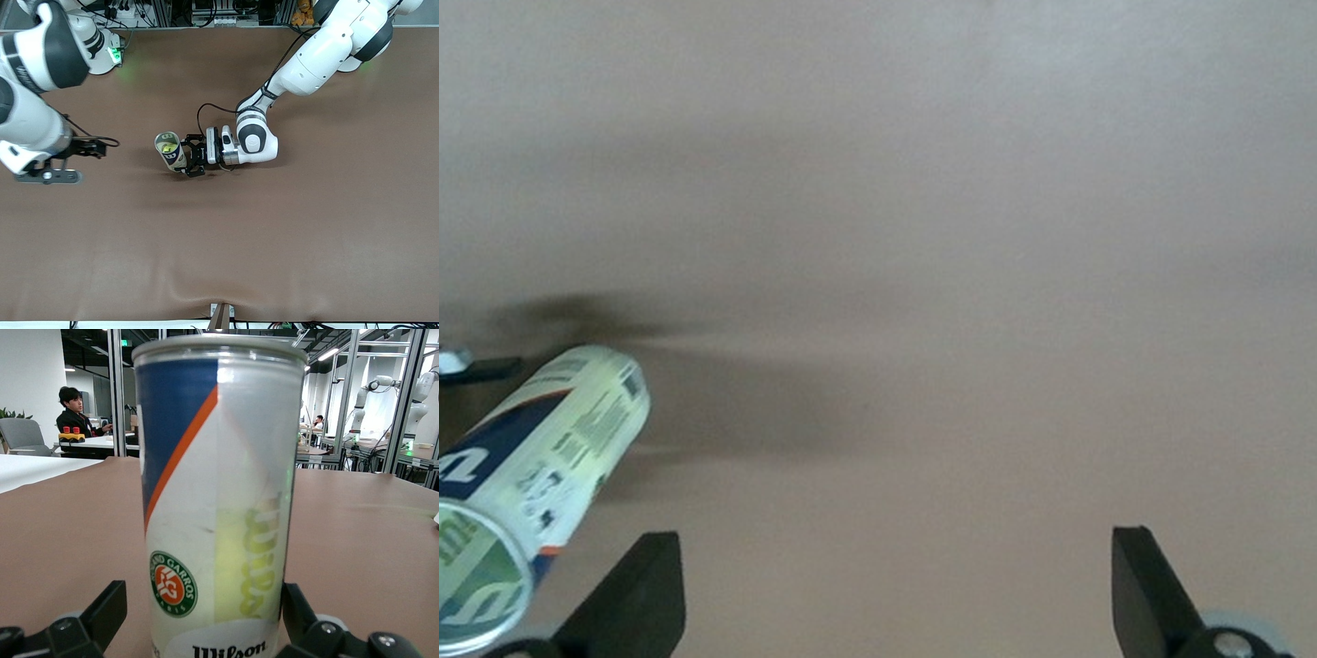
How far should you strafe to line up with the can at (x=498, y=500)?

0.186 m left.

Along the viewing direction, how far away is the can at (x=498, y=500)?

0.319 m.

